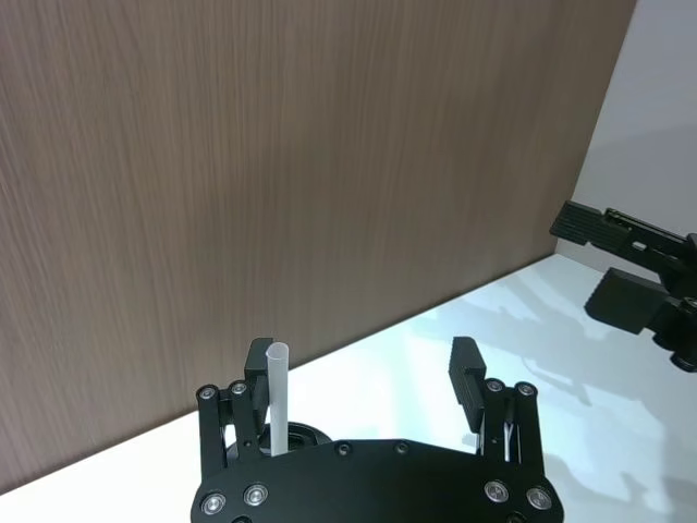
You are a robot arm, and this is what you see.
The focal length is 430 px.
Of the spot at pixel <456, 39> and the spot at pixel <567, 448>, the spot at pixel <567, 448> is lower.
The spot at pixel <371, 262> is 9 cm above the table.
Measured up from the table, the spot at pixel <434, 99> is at 26 cm.
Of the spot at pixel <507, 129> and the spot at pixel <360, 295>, the spot at pixel <360, 295> is lower.
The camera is 32 cm above the table.
